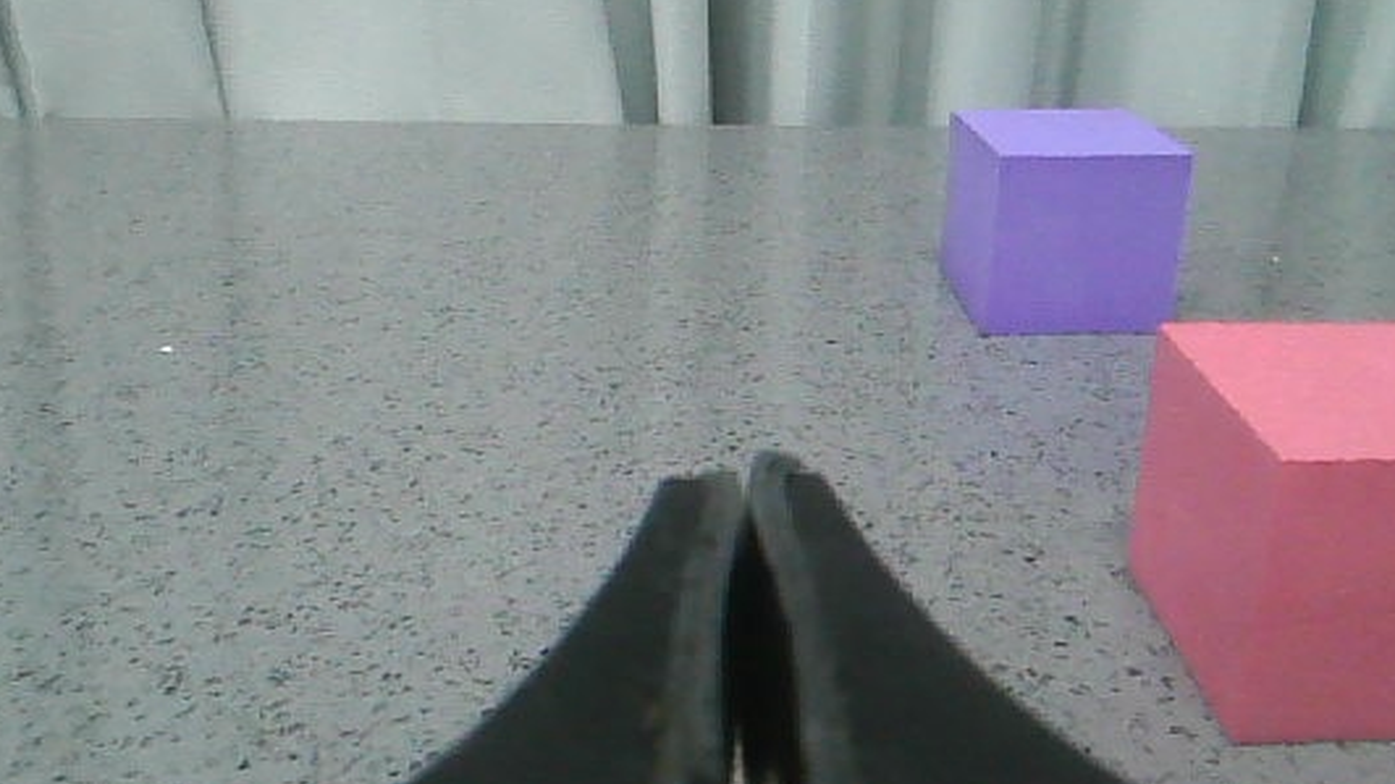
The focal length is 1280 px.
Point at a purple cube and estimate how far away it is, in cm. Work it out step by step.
Location: (1065, 200)
Edges: (945, 221), (1183, 221)
Size in pixels = 1183 - 945 = 238 px
Real size ≈ 8.0 cm
Depth = focal length × real size / size in pixels = 1280 × 8.0 / 238 = 43.0 cm
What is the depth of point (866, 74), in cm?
68.3
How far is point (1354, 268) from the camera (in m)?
0.474
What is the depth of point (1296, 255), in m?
0.484
